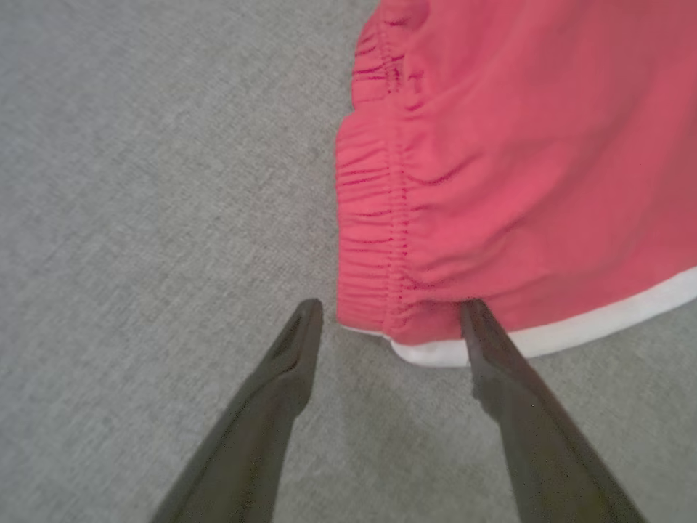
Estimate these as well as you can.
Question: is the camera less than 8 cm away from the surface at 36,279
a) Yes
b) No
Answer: b

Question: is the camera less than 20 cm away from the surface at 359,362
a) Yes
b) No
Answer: a

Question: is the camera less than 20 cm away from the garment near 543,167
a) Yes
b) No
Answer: a

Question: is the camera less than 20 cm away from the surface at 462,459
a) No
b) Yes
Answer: b

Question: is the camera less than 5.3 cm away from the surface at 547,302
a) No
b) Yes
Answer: a

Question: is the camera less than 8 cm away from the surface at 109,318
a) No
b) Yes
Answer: a

